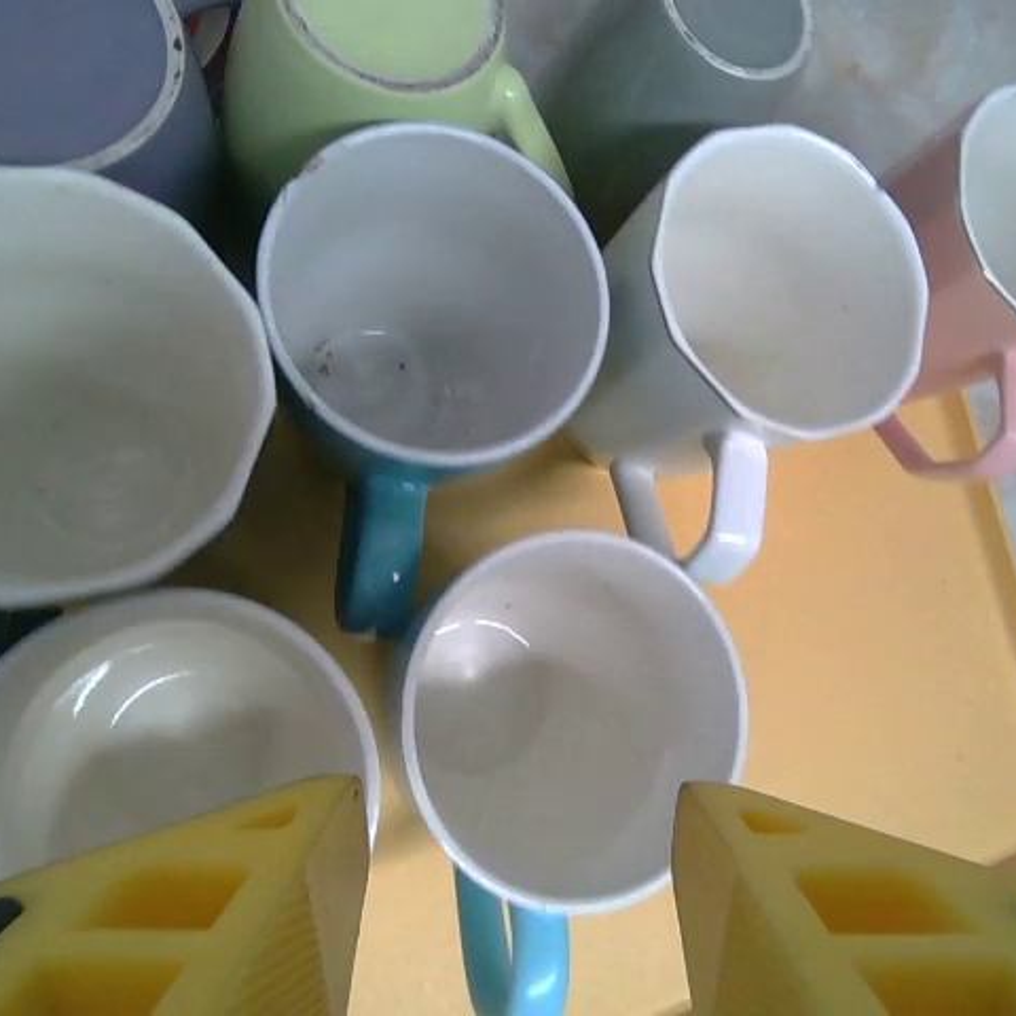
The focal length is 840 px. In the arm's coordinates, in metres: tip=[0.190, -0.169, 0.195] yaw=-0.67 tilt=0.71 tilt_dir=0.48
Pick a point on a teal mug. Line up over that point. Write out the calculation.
Teal mug: at (428, 297)
Spot straight below the gripper: (385, 751)
Offset right in the picture ≈ 0.019 m
Offset up in the picture ≈ 0.129 m
Picture right, in the arm's axes = (cos(yaw), sin(yaw)) = (cos(-0.67), sin(-0.67)) = (0.784, -0.621)
Picture up, in the arm's axes = (-sin(yaw), cos(yaw)) = (0.621, 0.784)
Move = offset right · picture right + offset up · picture up = 0.019 · (0.784, -0.621) + 0.129 · (0.621, 0.784) = (0.095, 0.089) m
Goal = tip + move = (0.190, -0.169) + (0.095, 0.089) = (0.285, -0.080) m
Length of the move = √(0.095² + 0.089²) = 0.130 m
Lined up to begin with (within 0.02 m)? 0.130 ≥ 0.02, so no
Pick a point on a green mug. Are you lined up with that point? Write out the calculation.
Green mug: at (371, 64)
Spot straight below the gripper: (385, 751)
Offset right in the picture ≈ -0.009 m
Offset up in the picture ≈ 0.158 m
Picture right, in the arm's axes = (cos(yaw), sin(yaw)) = (cos(-0.67), sin(-0.67)) = (0.784, -0.621)
Picture up, in the arm's axes = (-sin(yaw), cos(yaw)) = (0.621, 0.784)
Move = offset right · picture right + offset up · picture up = -0.009 · (0.784, -0.621) + 0.158 · (0.621, 0.784) = (0.091, 0.129) m
Goal = tip + move = (0.190, -0.169) + (0.091, 0.129) = (0.281, -0.040) m
Length of the move = √(0.091² + 0.129²) = 0.158 m
Lined up (within 0.02 m)? 0.158 ≥ 0.02, so no
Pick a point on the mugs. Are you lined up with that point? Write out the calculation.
Mugs: at (572, 722)
Spot straight below the gripper: (385, 751)
Offset right in the picture ≈ 0.065 m
Offset up in the picture ≈ 0.002 m
Picture right, in the arm's axes = (cos(yaw), sin(yaw)) = (cos(-0.67), sin(-0.67)) = (0.784, -0.621)
Picture up, in the arm's axes = (-sin(yaw), cos(yaw)) = (0.621, 0.784)
Move = offset right · picture right + offset up · picture up = 0.065 · (0.784, -0.621) + 0.002 · (0.621, 0.784) = (0.052, -0.039) m
Goal = tip + move = (0.190, -0.169) + (0.052, -0.039) = (0.242, -0.208) m
Length of the move = √(0.052² + (-0.039)²) = 0.065 m
Lined up (within 0.02 m)? 0.065 ≥ 0.02, so no
